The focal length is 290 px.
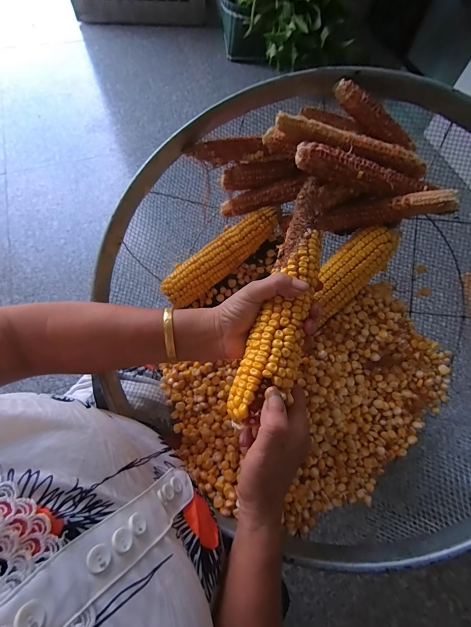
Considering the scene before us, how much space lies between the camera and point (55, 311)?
29.3cm

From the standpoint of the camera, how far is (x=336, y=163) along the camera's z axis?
320 millimetres

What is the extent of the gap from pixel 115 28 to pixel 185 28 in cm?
31.4

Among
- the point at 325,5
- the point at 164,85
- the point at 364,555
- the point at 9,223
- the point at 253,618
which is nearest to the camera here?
the point at 253,618

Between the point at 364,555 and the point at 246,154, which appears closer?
the point at 364,555

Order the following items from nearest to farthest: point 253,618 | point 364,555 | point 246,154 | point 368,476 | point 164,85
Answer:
point 253,618 → point 364,555 → point 368,476 → point 246,154 → point 164,85

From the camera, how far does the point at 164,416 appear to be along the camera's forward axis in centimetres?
35.8

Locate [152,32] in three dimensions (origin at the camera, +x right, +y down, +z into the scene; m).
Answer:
(-0.378, -1.280, 1.337)

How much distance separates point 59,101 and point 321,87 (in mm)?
1230

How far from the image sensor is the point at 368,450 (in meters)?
0.332

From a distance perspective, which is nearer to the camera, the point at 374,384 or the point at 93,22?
the point at 374,384

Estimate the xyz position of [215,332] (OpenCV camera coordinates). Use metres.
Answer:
(-0.020, 0.019, 0.295)

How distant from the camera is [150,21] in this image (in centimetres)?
134.7

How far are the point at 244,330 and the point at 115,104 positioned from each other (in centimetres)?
129.2

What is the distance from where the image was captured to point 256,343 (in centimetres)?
27.4

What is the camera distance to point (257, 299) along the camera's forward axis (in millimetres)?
278

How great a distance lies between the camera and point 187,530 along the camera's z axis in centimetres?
24.3

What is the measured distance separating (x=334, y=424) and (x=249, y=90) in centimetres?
40.5

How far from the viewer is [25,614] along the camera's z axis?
136 mm

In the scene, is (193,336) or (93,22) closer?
(193,336)

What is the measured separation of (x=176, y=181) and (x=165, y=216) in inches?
1.90

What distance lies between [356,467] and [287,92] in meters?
0.448

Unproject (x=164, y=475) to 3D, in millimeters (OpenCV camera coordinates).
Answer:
(-62, 140, 255)
